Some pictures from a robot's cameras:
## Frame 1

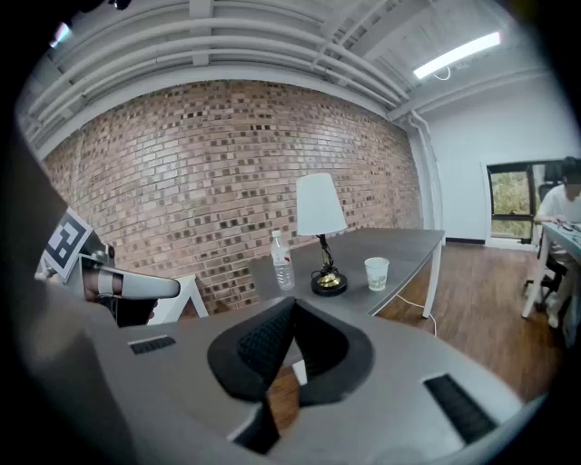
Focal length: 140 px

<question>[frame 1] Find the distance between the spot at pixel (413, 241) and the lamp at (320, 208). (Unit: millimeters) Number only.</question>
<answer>727</answer>
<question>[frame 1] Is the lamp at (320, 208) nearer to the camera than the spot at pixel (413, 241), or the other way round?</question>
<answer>lamp at (320, 208)</answer>
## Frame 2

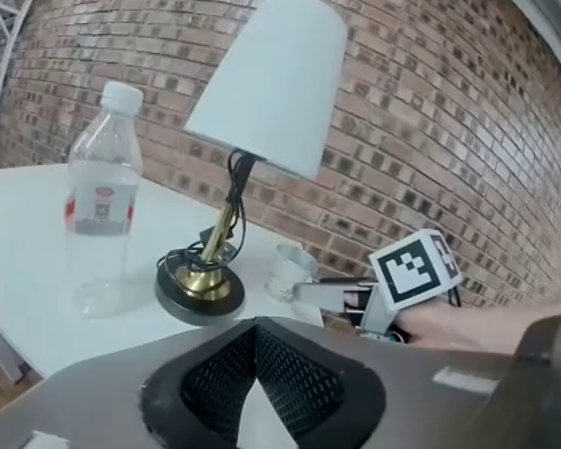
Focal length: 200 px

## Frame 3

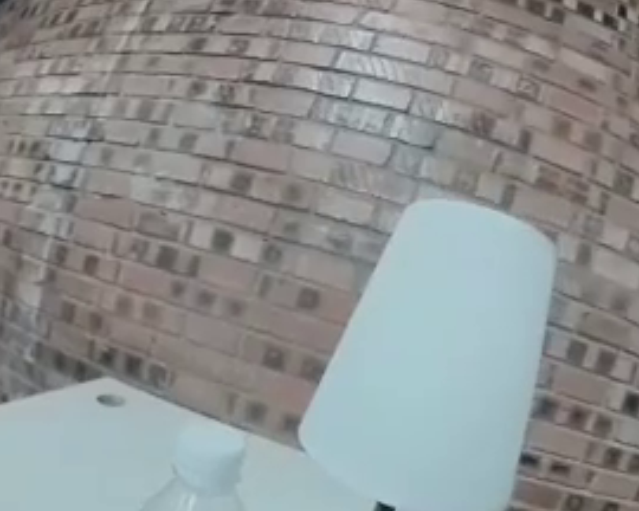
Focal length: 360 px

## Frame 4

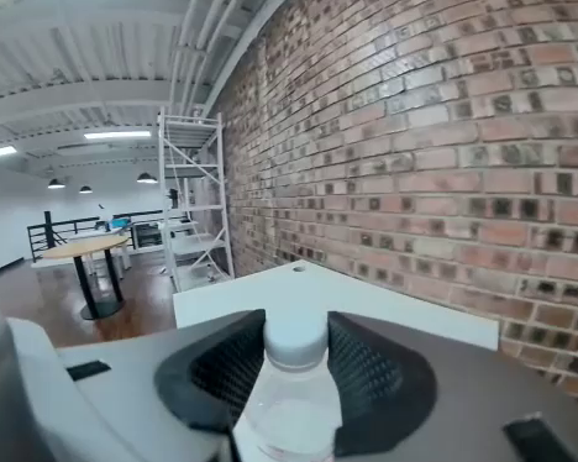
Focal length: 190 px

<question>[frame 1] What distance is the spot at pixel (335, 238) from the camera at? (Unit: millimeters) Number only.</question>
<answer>1164</answer>
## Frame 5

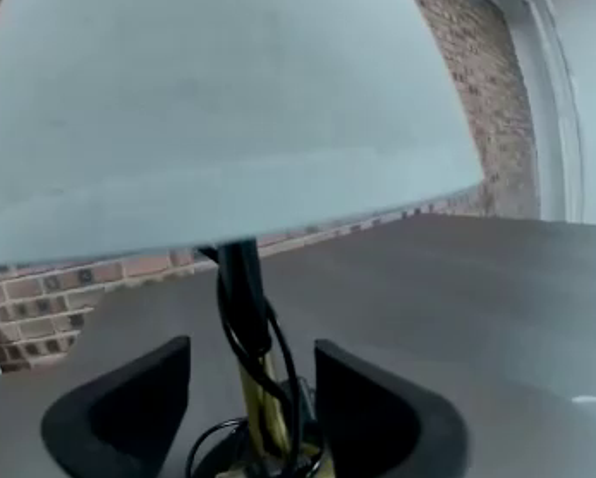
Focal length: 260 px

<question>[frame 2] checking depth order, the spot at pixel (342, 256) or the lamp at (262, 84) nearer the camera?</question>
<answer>lamp at (262, 84)</answer>
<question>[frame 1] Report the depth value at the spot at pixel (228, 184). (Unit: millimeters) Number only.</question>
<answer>884</answer>
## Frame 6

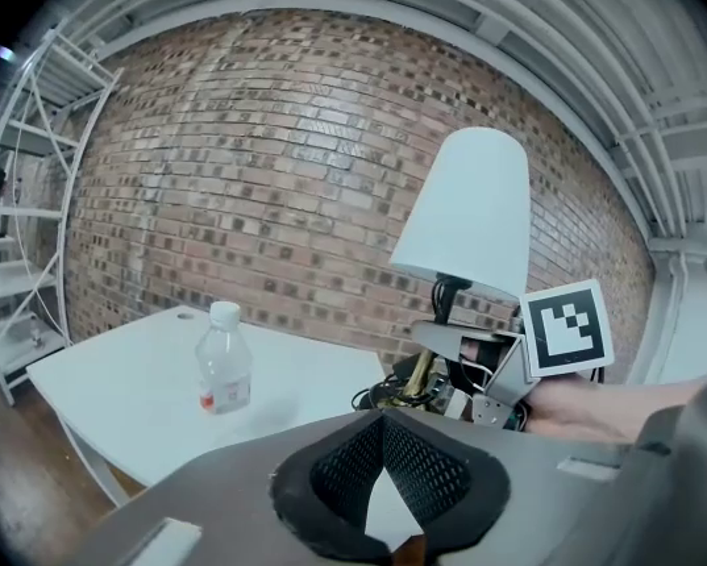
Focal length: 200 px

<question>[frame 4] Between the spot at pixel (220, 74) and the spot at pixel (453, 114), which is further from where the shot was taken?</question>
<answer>spot at pixel (220, 74)</answer>
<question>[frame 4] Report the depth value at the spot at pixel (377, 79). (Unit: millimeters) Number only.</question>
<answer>464</answer>
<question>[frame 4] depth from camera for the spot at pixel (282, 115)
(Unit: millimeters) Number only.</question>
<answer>908</answer>
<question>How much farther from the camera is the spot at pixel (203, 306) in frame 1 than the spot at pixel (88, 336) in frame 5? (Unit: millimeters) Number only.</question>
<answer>437</answer>
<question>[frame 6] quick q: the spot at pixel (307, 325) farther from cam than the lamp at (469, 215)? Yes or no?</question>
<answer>Yes</answer>
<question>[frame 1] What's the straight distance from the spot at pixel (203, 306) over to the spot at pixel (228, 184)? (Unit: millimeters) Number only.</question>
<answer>892</answer>
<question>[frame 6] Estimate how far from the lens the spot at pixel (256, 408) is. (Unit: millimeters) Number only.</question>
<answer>323</answer>
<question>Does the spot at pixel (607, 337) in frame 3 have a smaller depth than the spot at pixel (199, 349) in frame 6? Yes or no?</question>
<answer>No</answer>
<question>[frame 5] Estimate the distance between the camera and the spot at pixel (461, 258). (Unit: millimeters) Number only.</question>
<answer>541</answer>
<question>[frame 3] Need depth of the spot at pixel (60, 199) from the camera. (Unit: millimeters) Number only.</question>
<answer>837</answer>
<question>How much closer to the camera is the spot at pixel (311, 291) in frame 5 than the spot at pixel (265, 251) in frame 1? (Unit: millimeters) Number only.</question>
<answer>507</answer>
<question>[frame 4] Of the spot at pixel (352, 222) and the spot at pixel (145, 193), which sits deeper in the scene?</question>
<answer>spot at pixel (145, 193)</answer>
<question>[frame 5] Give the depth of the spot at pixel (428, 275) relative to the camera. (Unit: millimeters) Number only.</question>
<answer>491</answer>
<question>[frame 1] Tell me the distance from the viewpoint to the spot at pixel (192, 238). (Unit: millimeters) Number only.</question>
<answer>806</answer>
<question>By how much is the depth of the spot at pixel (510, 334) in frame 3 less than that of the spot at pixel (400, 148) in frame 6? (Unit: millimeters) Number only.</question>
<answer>500</answer>
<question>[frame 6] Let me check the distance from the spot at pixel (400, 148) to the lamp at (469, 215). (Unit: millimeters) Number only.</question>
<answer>695</answer>
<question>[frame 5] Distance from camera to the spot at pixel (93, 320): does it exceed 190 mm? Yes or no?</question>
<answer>Yes</answer>
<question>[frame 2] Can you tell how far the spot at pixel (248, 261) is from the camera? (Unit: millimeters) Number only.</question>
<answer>435</answer>
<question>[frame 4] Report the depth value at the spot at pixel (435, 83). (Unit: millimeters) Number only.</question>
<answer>333</answer>
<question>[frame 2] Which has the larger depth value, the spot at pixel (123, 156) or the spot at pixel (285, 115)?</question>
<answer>spot at pixel (285, 115)</answer>
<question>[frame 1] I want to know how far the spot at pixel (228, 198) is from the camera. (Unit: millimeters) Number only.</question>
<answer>891</answer>
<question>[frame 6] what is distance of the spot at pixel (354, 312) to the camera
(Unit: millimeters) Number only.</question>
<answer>722</answer>
